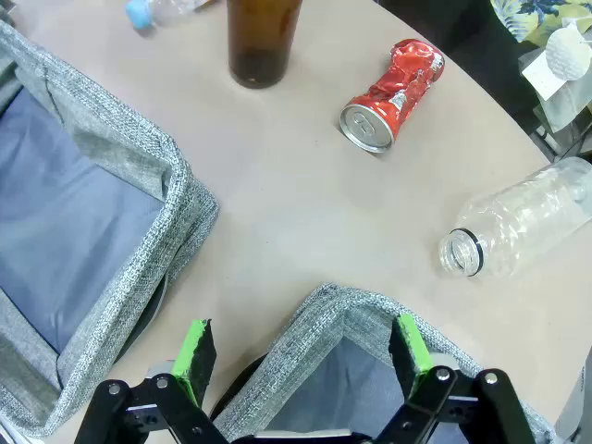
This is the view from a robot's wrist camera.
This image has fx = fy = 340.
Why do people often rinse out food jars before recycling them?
Rinsing removes leftover food that could smell, attract pests or spoil other recycling.
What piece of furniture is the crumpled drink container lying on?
It is lying on a table.
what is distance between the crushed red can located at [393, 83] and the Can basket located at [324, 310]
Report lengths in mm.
Roughly 211 mm in a straight line.
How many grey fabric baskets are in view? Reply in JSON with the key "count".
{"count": 2}
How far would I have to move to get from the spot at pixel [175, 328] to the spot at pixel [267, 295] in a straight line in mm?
They're about 80 mm apart.
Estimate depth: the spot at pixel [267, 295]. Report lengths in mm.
Roughly 262 mm.
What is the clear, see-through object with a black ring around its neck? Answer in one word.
Bottle
